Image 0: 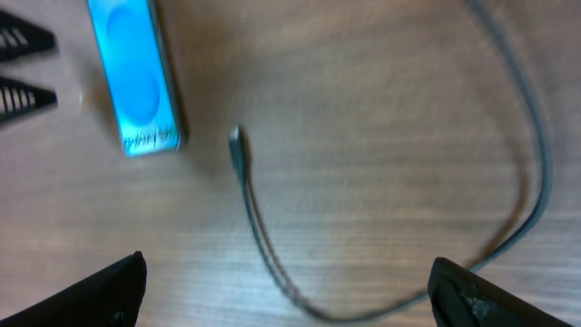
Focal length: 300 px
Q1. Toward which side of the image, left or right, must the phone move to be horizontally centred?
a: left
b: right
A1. b

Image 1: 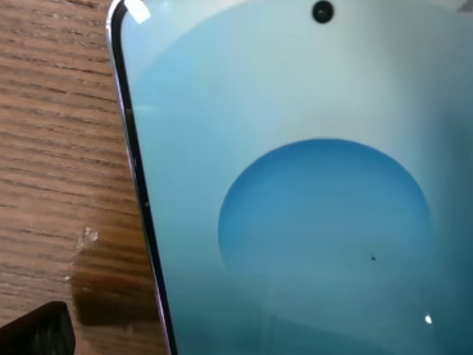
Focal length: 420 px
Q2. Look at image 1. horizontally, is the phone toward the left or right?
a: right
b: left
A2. a

